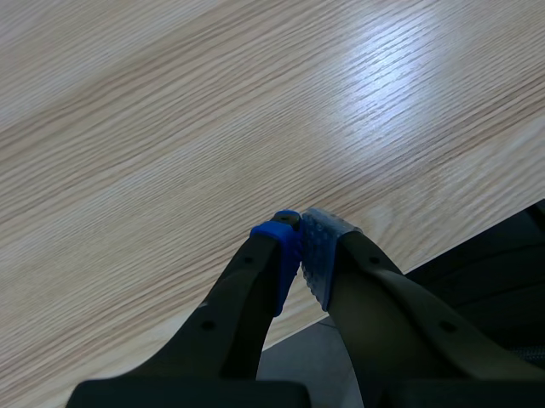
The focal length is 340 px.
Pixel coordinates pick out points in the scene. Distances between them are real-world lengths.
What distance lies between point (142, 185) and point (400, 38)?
0.169m

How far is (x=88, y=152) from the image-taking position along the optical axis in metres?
0.207

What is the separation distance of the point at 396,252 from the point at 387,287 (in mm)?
91

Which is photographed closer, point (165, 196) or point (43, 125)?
point (165, 196)

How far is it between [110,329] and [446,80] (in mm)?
222

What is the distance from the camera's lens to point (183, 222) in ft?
0.602

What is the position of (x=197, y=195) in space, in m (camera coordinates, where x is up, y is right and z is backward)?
(0.009, -0.043, -0.186)

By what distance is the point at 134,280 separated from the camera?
0.180m

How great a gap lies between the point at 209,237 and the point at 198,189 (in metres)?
0.029

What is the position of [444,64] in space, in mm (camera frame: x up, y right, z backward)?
(79, 91, -177)

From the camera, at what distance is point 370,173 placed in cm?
17.1

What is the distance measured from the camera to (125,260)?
0.605 feet

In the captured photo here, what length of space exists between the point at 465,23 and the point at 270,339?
7.75 inches

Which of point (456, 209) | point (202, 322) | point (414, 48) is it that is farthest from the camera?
point (414, 48)

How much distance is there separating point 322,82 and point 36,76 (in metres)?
0.200

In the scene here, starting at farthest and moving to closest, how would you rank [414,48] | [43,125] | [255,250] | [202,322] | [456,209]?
1. [43,125]
2. [414,48]
3. [456,209]
4. [255,250]
5. [202,322]

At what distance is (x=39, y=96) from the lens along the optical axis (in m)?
0.227

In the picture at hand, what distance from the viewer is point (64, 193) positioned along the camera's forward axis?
7.99 inches

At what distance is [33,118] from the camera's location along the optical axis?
22.3 cm

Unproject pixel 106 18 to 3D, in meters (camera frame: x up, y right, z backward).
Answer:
(0.136, -0.120, -0.234)

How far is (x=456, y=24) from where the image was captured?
18.2 cm

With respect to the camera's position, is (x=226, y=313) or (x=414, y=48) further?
(x=414, y=48)

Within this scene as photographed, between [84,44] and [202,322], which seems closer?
[202,322]
